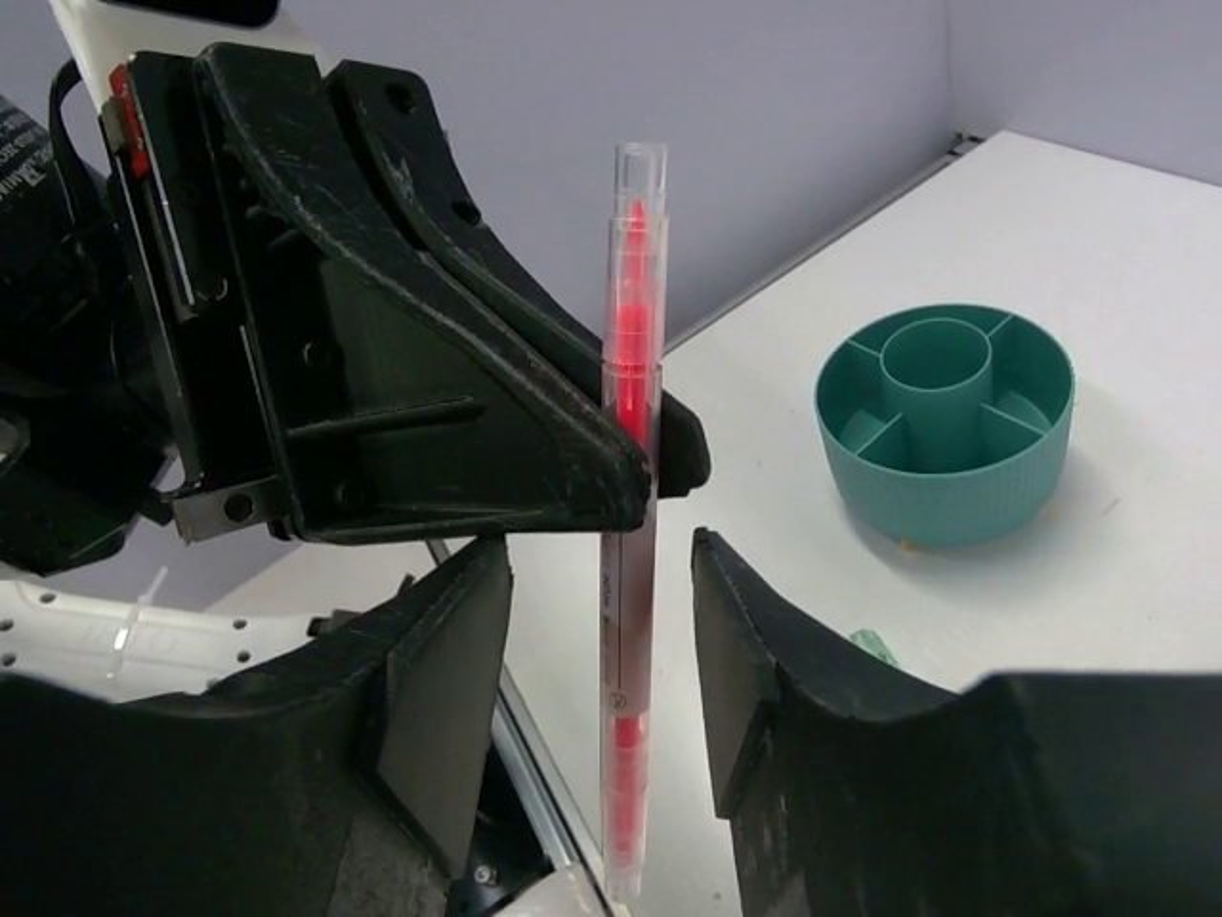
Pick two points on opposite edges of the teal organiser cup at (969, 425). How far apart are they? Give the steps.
Actual size ≈ 14.7 cm
Edges: (820, 425), (1070, 425)
Apparent size = 1070 − 820 = 250 px
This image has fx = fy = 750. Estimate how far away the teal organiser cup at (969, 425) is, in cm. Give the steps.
Distance = focal length × actual size ÷ apparent size = 750 × 14.7 ÷ 250 = 44.1 cm
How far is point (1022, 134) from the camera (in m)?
0.749
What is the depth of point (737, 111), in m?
0.691
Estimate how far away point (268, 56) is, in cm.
14.9
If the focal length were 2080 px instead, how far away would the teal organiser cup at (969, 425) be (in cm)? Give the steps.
Distance = focal length × actual size ÷ apparent size = 2080 × 14.7 ÷ 250 = 122.3 cm
